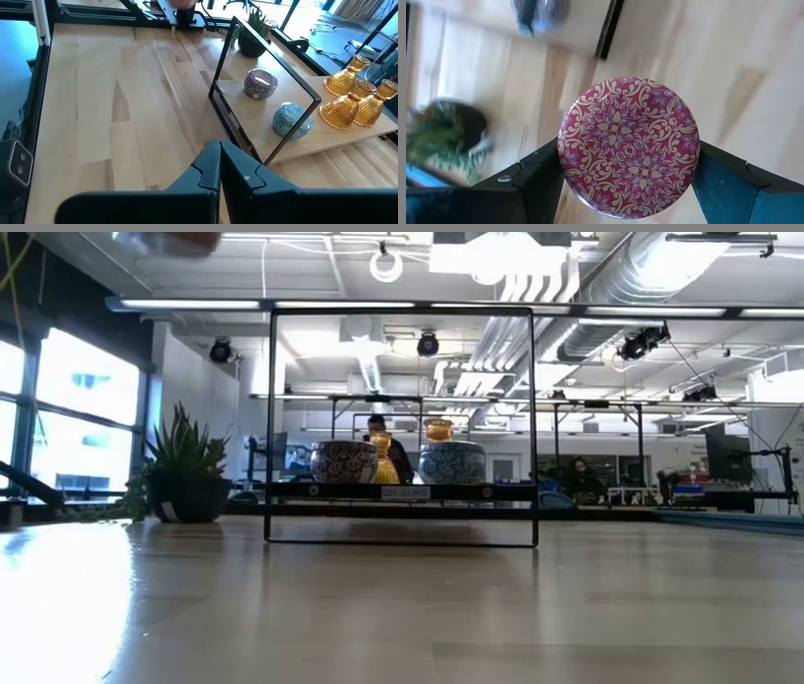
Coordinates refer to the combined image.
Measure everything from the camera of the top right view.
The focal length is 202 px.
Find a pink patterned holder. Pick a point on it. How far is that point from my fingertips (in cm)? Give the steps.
Where the fingertips would meet: pixel (625, 149), depth: about 11.0 cm
Pink patterned holder: pixel (630, 146), depth: about 8.3 cm
Forward = object depth - fingertip depth = 8.3 - 11.0 = -2.7 cm
Right of the fingertips: about 0.0 cm
Down from the fingertips: about -0.6 cm
Distance = sqrt(forward^2 + right^2 + down^2) = sqrt((-2.7)^2 + 0.0^2 + (-0.6)^2) = 2.8 cm
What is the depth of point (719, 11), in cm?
24.4
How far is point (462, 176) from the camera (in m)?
0.368
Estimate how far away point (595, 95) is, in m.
0.082
